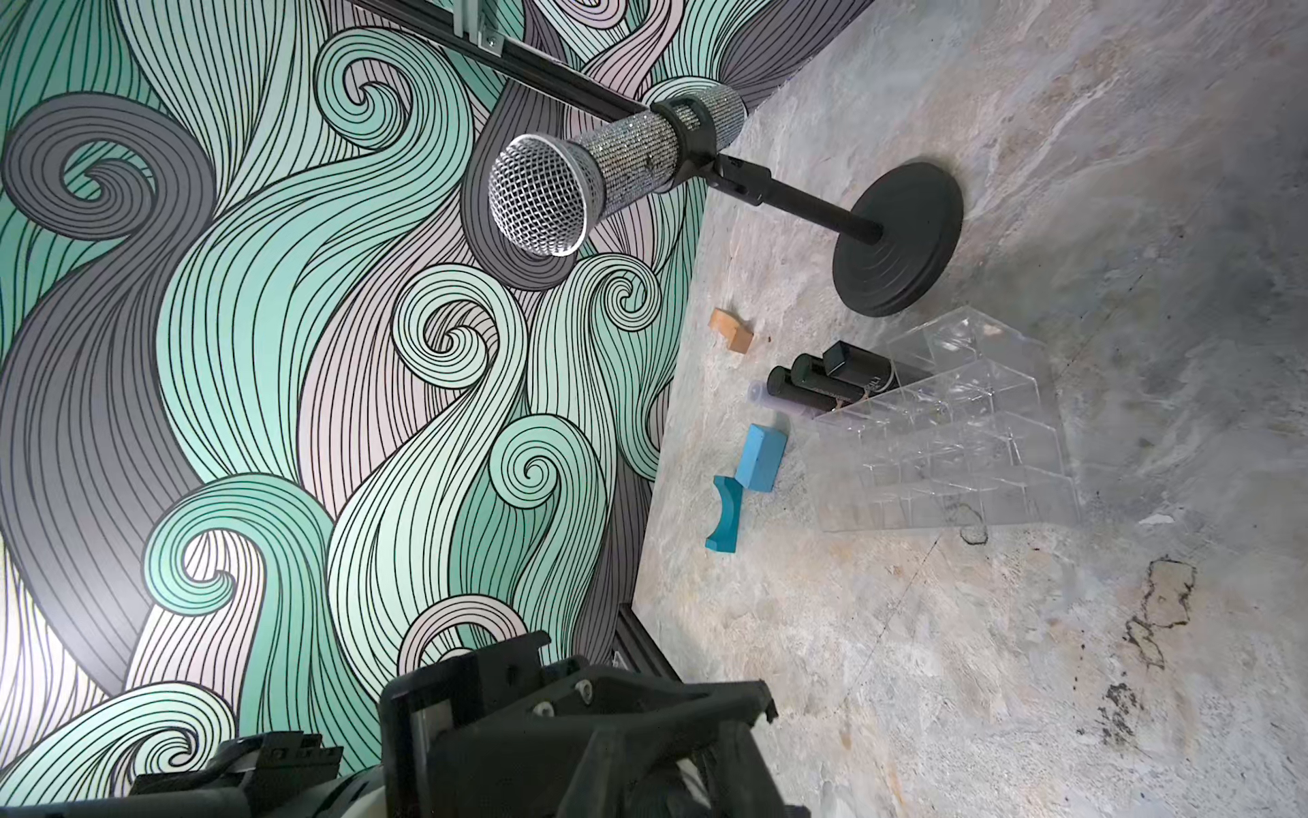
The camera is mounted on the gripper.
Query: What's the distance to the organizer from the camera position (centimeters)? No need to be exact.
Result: 30 cm
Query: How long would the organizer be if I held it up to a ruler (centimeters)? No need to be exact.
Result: 18 cm
